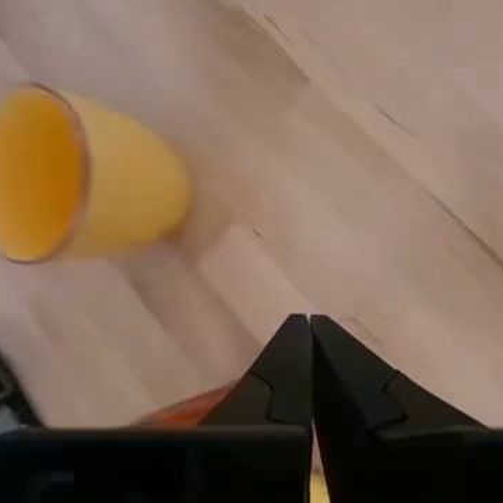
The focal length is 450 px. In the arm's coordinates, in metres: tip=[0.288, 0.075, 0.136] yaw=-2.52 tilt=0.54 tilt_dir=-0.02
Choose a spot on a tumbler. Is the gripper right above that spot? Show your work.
Tumbler: at (129, 178)
Where the gripper would land: (413, 278)
Error right in the picture ≈ -0.130 m
Error up in the picture ≈ 0.052 m
Picture right, in the arm's axes = (cos(yaw), sin(yaw)) = (cos(-2.52), sin(-2.52)) = (-0.813, -0.582)
Picture up, in the arm's axes = (-sin(yaw), cos(yaw)) = (0.582, -0.813)
Move = error right × picture right + error up × picture up = -0.130 × (-0.813, -0.582) + 0.052 × (0.582, -0.813) = (0.136, 0.033) m
Goal = tip + move = (0.288, 0.075) + (0.136, 0.033) = (0.424, 0.108) m
Length of the move = √(0.136² + 0.033²) = 0.140 m
Lined up (within 0.02 m)? 0.140 ≥ 0.02, so no
